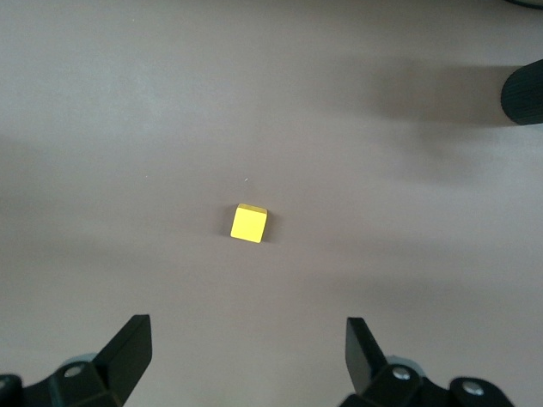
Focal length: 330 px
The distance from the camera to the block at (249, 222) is 54 cm.
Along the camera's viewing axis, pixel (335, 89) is 56 cm out.
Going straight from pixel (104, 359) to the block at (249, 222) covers 42 cm.
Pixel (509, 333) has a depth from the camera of 61 cm.
